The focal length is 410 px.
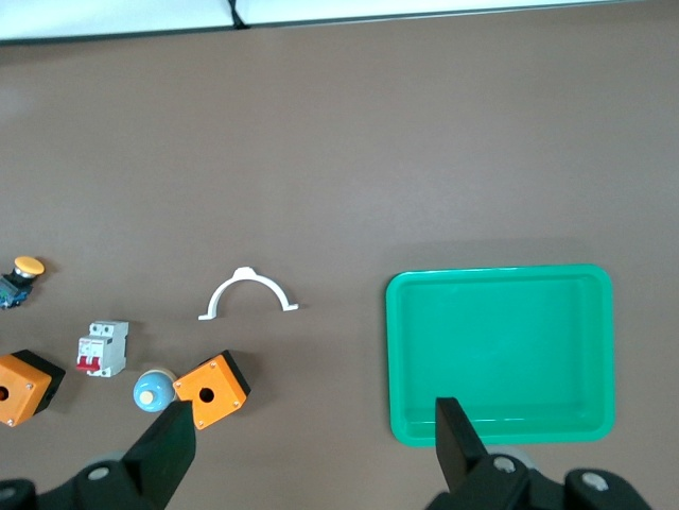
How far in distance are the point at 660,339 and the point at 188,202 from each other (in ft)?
2.481

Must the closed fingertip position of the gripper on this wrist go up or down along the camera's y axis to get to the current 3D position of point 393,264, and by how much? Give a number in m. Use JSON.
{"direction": "up", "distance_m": 0.049}

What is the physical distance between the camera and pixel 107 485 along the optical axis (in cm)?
9.8

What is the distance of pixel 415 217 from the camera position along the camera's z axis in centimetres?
62.7

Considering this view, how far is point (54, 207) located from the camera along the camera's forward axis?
63.8 cm

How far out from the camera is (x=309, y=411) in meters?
0.639

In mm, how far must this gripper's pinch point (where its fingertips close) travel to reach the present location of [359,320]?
473

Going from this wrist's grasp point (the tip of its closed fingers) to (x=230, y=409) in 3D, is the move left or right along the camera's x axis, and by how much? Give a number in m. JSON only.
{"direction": "left", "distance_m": 0.146}

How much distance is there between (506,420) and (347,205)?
0.411 metres

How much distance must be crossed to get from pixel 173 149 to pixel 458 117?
1.444 ft

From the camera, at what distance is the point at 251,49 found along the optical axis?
62.4cm

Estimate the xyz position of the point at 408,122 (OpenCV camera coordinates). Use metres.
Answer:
(0.102, -0.203, 0.623)

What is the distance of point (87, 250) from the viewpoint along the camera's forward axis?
2.098ft

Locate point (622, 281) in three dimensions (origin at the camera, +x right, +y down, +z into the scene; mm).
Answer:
(429, 37, 623)

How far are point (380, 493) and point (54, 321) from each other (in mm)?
582

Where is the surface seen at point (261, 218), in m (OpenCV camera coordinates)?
(-0.124, -0.059, 0.632)

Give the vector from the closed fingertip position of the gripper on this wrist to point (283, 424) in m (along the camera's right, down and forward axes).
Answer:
(-0.080, 0.203, 0.477)

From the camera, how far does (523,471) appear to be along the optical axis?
10.2cm

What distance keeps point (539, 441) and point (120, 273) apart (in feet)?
2.262

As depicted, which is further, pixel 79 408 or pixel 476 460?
pixel 79 408

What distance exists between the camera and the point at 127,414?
2.120 ft

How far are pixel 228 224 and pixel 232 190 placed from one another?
0.173ft

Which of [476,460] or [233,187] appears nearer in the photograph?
[476,460]

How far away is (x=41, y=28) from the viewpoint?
2.060ft

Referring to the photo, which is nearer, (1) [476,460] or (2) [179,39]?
(1) [476,460]
